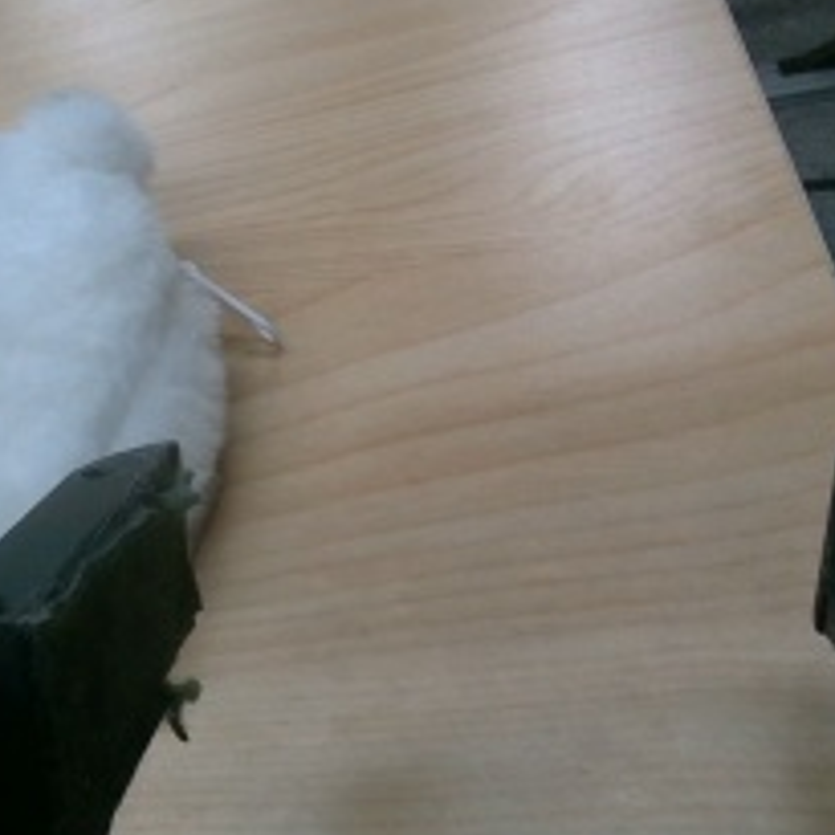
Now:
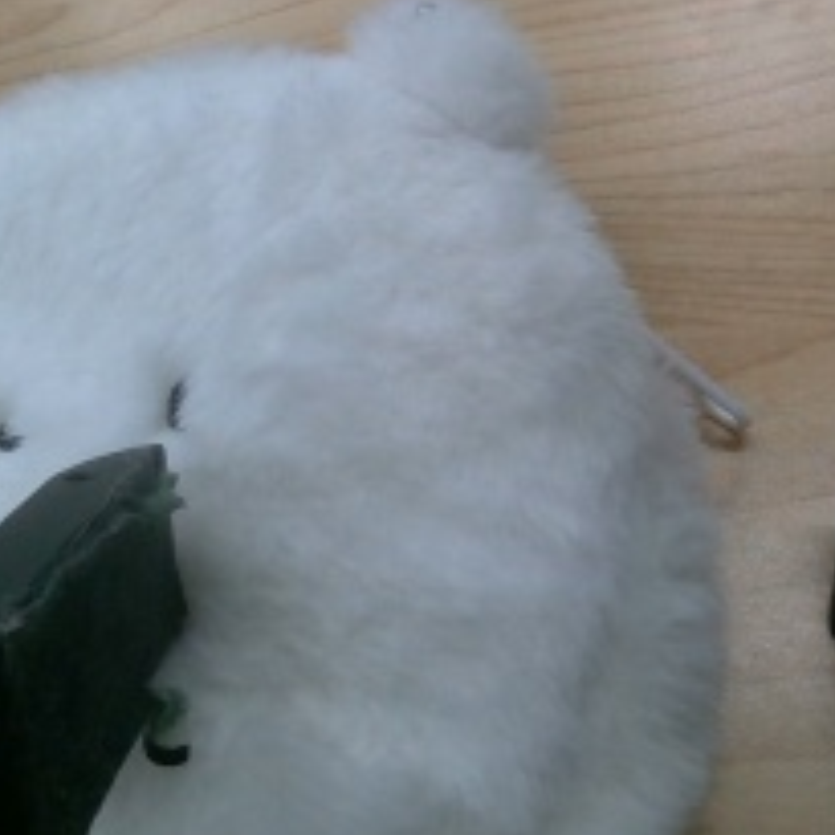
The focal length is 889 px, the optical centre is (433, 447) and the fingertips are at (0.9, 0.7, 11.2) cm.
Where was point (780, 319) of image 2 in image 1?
[314, 283]
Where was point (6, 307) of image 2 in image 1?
out of view
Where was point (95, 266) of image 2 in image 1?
out of view
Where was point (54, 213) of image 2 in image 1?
out of view
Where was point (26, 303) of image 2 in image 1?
out of view
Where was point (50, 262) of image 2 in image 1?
out of view
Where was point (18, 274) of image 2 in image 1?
out of view
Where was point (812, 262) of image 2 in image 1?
[338, 251]
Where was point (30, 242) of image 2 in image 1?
out of view
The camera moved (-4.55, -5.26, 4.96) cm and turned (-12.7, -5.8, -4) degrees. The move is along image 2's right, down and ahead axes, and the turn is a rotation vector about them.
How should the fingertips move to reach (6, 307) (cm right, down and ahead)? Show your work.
In image 1: out of view, so can't triangulate
Depth by eye: about 10.8 cm
Right of the camera = (x - centre x) * depth / focal length = (6 - 433) * 10.8 / 889 = -5.2 cm
Down from the camera = (y - centre y) * depth / focal length = (307 - 447) * 10.8 / 889 = -1.7 cm
From the fingertips = (right, down, depth) - fingertips = (-5.2, -1.7, 10.8) - (0.9, 0.7, 11.2) = (-6.1, -2.4, -0.4) cm
Between the fingers? no
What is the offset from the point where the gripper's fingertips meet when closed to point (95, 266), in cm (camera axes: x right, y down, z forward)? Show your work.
In image 1: out of view, so can't triangulate
Depth by eye: about 10.4 cm
Right of the camera = (x - centre x) * depth / focal length = (95 - 433) * 10.4 / 889 = -4.0 cm
Down from the camera = (y - centre y) * depth / focal length = (266 - 447) * 10.4 / 889 = -2.1 cm
From the fingertips = (right, down, depth) - fingertips = (-4.0, -2.1, 10.4) - (0.9, 0.7, 11.2) = (-4.9, -2.8, -0.8) cm
Between the fingers? no
